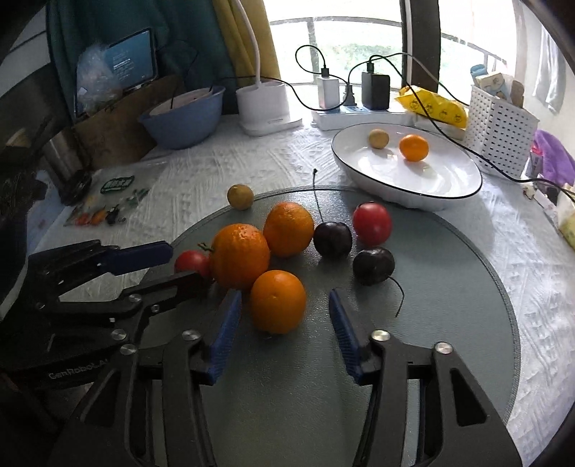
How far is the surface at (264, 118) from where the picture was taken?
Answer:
349 millimetres
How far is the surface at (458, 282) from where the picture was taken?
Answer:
125 millimetres
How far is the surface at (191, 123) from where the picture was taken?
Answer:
295 millimetres
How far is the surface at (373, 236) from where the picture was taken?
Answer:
147 millimetres
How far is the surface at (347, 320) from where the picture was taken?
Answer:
85 millimetres
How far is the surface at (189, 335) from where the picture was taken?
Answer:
74 millimetres
